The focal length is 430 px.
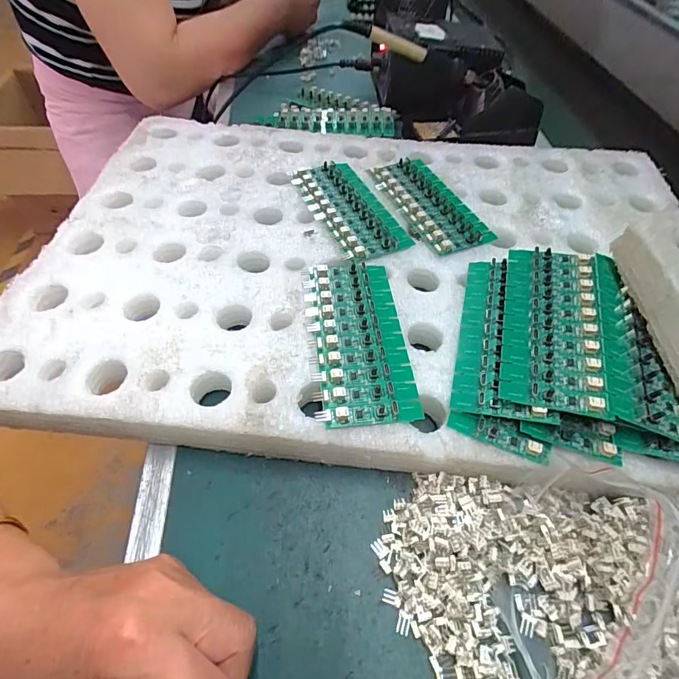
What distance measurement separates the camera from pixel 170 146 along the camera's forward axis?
0.454 metres

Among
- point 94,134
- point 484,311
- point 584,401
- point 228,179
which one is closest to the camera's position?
point 584,401

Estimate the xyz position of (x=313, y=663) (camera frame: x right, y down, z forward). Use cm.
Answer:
(-1.3, 16.7, 22.0)

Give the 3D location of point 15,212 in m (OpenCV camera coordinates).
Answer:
(-1.129, -0.441, 1.480)

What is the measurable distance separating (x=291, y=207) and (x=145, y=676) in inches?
13.66

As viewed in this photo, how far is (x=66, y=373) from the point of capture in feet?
0.916

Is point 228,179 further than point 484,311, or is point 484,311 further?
point 228,179

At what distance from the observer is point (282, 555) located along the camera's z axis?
250 millimetres

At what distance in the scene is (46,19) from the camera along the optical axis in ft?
2.031

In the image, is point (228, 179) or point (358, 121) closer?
point (228, 179)

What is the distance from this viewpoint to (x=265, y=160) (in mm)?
449

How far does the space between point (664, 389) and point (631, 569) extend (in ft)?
0.348

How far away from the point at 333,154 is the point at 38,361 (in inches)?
13.48

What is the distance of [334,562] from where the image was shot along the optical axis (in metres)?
0.248

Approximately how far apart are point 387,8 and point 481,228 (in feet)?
1.383

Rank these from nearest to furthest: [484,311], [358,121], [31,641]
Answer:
1. [31,641]
2. [484,311]
3. [358,121]

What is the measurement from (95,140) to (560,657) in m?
0.958

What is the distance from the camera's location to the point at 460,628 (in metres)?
0.225

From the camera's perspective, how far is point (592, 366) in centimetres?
26.0

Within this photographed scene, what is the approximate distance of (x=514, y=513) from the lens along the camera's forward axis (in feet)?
0.839

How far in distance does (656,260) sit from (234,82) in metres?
0.625

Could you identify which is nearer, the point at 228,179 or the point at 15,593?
the point at 15,593

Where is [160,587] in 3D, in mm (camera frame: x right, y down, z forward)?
(-79, 109, 187)
